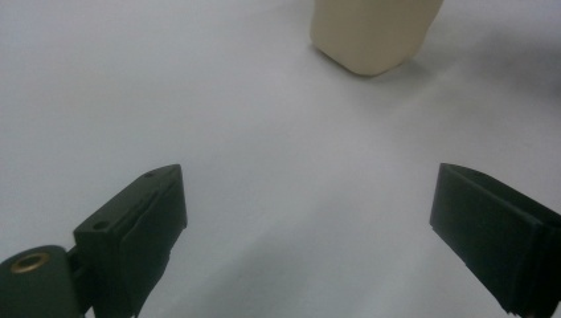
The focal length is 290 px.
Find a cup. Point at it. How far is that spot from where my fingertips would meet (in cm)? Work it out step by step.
Where the fingertips would meet: pixel (306, 175), depth: about 11.2 cm
Cup: pixel (373, 33), depth: about 20.5 cm
Ahead = object depth - fingertip depth = 20.5 - 11.2 = 9.3 cm
Right of the fingertips: about 5.7 cm
Down from the fingertips: about -9.6 cm
Straight-line distance = sqrt(ahead^2 + right^2 + down^2) = sqrt(9.3^2 + 5.7^2 + (-9.6)^2) = 14.5 cm
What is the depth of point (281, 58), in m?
0.249
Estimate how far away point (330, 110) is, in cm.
21.0
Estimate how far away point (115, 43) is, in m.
0.245
